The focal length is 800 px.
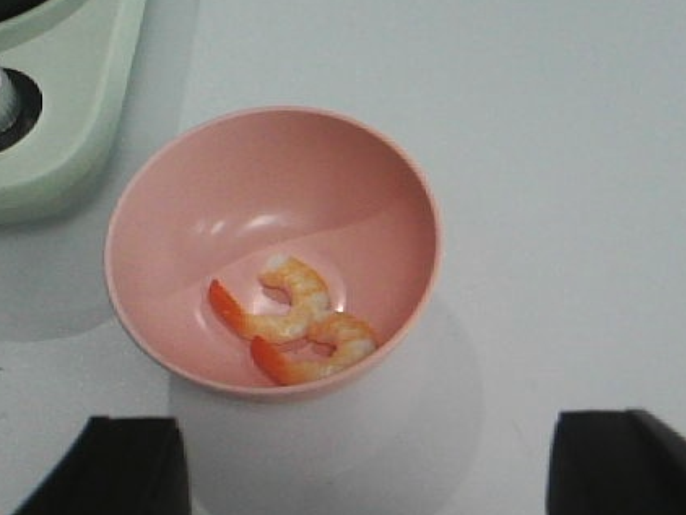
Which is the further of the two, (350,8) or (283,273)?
(350,8)

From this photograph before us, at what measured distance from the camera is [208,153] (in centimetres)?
35.3

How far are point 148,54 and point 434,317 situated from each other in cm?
22.3

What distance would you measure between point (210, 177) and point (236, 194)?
1.5cm

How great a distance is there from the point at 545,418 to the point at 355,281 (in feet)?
0.332

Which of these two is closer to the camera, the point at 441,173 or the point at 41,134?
the point at 41,134

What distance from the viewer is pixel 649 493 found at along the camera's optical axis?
0.094 metres

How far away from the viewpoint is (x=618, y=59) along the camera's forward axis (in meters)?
0.442

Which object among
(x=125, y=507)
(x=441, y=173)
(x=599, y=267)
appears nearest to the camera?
(x=125, y=507)

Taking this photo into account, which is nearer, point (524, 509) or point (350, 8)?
point (524, 509)

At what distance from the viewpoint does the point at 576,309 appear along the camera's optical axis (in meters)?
0.367

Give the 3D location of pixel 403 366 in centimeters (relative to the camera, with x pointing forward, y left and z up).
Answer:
(35.7, -2.7, -4.9)

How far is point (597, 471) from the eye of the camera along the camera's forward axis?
9.8 centimetres

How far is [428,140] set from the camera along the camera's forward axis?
1.371 ft

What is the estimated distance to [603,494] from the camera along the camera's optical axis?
3.70 inches

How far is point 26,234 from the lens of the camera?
39.5 centimetres

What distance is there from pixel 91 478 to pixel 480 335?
0.281m

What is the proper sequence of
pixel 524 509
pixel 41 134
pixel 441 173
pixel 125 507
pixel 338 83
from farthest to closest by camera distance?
pixel 338 83, pixel 441 173, pixel 41 134, pixel 524 509, pixel 125 507

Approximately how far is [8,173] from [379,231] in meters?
0.159

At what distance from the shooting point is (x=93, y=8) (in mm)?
384

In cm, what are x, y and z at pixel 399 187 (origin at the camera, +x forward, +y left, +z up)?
(34.5, -2.4, 3.0)

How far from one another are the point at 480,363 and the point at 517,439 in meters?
0.037

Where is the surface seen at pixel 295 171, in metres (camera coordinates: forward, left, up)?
(0.369, 0.022, 0.040)
